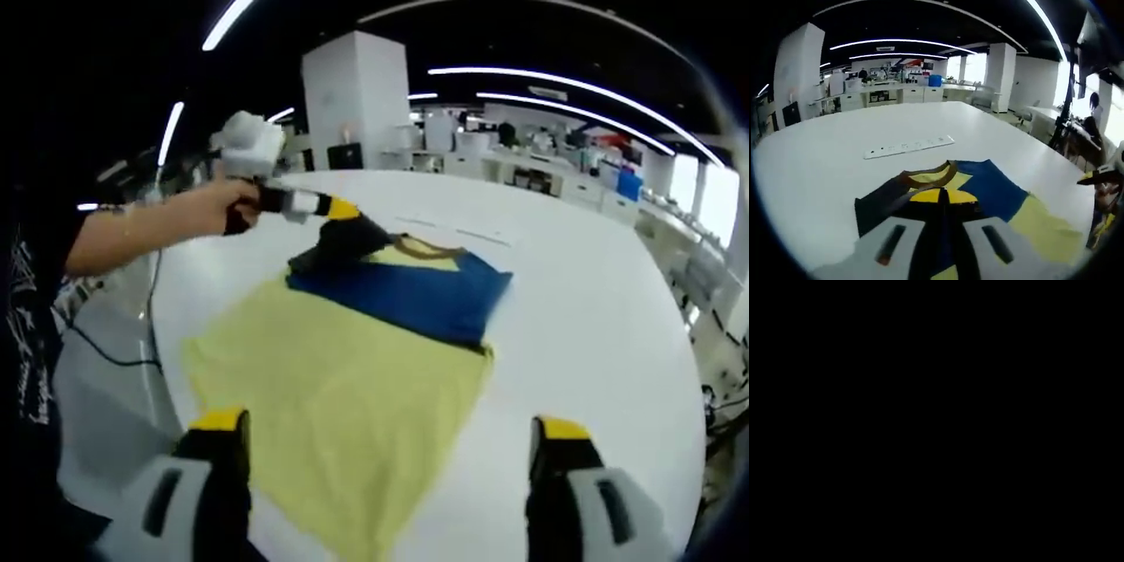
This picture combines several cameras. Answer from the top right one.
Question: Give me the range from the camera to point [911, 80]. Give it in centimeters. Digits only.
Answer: 545.2

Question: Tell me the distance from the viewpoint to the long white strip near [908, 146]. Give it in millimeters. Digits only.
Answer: 382

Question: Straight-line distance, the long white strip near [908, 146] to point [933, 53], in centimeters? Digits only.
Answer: 751.1

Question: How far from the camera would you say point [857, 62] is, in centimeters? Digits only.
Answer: 476.6

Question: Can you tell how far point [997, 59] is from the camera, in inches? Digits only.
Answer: 134.6

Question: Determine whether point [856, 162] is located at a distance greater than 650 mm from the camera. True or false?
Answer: False

